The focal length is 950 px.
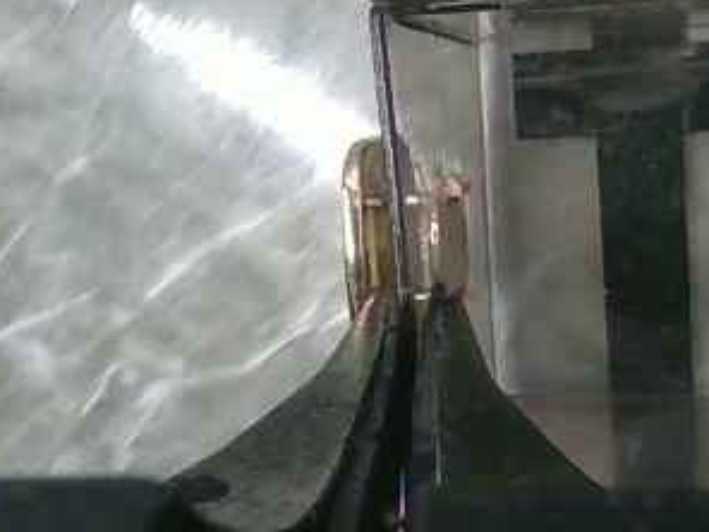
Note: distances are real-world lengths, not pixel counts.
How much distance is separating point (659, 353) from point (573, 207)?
36mm

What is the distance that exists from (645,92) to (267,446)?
0.128 meters

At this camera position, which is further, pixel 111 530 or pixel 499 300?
pixel 499 300

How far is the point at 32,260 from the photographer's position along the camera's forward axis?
24.7 cm

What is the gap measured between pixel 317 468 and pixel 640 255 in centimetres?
12.8

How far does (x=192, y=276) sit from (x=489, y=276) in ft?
0.240

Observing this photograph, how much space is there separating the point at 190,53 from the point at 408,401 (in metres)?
0.139

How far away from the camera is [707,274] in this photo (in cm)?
18.8

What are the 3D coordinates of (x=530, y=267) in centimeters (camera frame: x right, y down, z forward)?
(3.8, 0.0, 20.1)

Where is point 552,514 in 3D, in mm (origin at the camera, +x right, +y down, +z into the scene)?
(7, 9, 33)

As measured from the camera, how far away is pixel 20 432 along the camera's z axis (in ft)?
0.847

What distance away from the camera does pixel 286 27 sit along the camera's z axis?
21.1cm

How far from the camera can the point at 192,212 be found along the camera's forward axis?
0.228m

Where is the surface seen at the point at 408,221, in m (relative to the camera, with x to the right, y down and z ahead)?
(0.009, -0.007, 0.146)

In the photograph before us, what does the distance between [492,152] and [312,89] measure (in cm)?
4.4

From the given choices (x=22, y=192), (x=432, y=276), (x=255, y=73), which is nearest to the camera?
(x=432, y=276)

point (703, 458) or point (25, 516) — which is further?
point (703, 458)

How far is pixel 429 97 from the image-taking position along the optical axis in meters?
0.165

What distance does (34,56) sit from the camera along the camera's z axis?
0.774ft

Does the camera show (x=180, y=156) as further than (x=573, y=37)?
Yes

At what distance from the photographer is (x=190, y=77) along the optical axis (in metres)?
0.222

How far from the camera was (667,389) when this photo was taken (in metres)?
0.196

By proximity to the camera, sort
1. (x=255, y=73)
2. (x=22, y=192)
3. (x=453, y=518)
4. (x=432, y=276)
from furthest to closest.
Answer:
(x=22, y=192), (x=255, y=73), (x=432, y=276), (x=453, y=518)
